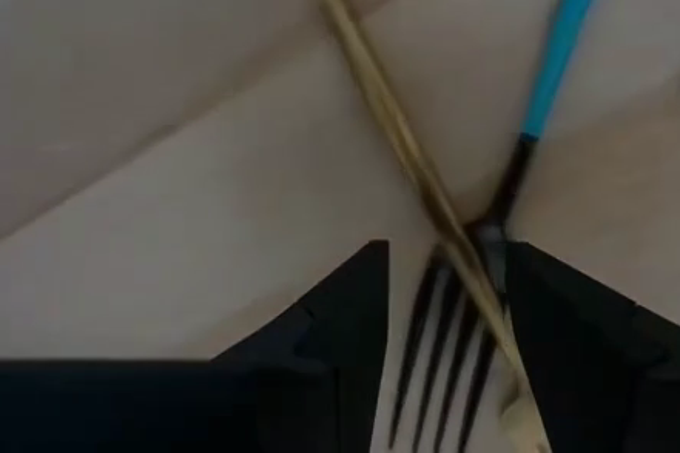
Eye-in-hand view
Viewing this photo upside down, on which side of the all-gold fork at <360, 68> does the blue-handled fork at <568, 5> appear: right or left?
Left
A robot computes the horizontal offset from the blue-handled fork at <568, 5> to the all-gold fork at <360, 68> in image pixels, with x increasing rightward. Is that offset positive or negative?
Negative
